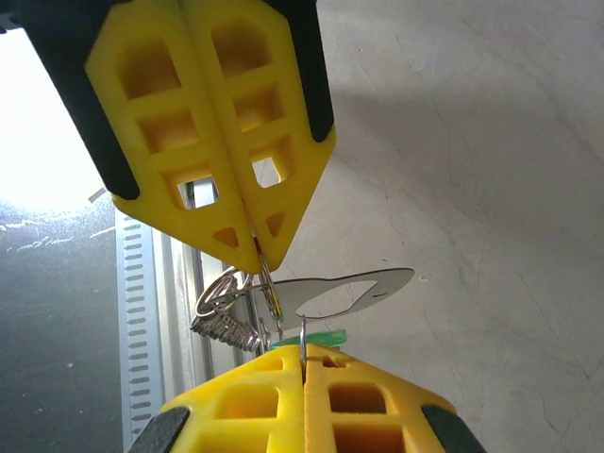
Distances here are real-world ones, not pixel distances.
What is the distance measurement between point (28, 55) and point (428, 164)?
1.661 feet

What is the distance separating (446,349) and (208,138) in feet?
1.082

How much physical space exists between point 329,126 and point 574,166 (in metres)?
0.405

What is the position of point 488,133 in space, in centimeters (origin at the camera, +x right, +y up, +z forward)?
(20.4, 10.1, 39.3)

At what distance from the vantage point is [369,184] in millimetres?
387

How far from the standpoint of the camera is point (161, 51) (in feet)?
0.227

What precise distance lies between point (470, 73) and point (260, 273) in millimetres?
423

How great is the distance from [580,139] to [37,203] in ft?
1.930

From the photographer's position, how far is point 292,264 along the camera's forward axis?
369mm

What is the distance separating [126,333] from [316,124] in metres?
0.352

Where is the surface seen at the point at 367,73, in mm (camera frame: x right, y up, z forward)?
(80, 178, 424)

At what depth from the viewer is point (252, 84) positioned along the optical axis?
75 mm

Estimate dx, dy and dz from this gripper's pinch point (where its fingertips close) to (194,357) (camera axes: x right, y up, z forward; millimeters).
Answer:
(-99, -88, 258)

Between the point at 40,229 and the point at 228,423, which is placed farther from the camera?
the point at 40,229

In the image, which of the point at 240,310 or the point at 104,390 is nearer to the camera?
the point at 240,310

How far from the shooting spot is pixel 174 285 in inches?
14.61

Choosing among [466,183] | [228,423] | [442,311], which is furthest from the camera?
[466,183]

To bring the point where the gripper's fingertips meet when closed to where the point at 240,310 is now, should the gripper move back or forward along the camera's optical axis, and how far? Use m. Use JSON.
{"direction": "forward", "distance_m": 0.037}

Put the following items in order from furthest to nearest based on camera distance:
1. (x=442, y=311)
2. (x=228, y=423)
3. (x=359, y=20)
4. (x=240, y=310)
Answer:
(x=359, y=20), (x=442, y=311), (x=240, y=310), (x=228, y=423)

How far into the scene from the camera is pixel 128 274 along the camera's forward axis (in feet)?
1.239

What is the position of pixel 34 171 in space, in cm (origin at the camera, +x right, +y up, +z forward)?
(-29.9, 6.4, 41.8)

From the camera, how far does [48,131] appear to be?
0.432m

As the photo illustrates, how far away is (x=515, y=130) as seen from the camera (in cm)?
39.2

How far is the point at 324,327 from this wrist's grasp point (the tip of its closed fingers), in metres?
0.266

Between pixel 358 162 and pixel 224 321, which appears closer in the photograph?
pixel 224 321

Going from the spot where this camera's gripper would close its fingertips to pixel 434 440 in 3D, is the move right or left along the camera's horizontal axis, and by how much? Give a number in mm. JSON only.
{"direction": "right", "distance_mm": 19}

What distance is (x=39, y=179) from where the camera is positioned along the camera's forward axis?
0.414m
